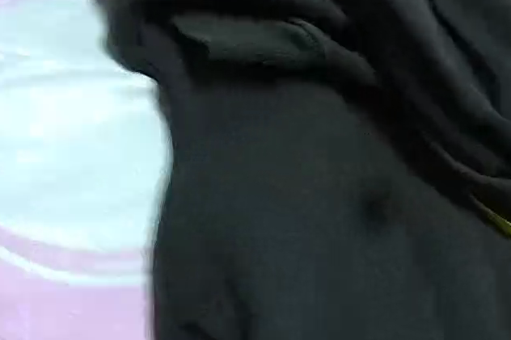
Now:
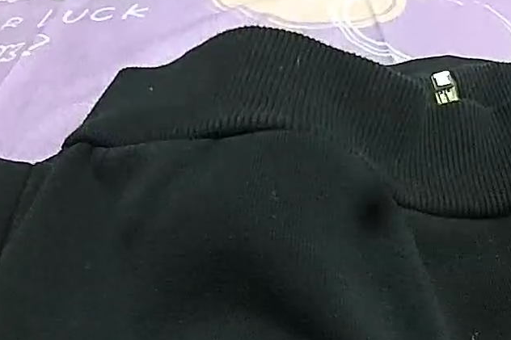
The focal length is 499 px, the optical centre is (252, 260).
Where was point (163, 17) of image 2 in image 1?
out of view
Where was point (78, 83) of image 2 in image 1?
out of view
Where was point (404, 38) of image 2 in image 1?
out of view
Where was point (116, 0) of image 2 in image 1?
out of view
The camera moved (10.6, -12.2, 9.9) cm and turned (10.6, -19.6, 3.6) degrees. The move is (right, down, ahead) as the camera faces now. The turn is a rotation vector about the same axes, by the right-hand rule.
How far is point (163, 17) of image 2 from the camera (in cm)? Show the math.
Match in image 1: out of view, so can't triangulate
Depth ≈ 30.3 cm
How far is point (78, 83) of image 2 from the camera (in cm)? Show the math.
Match in image 1: out of view, so can't triangulate
Depth ≈ 24.8 cm
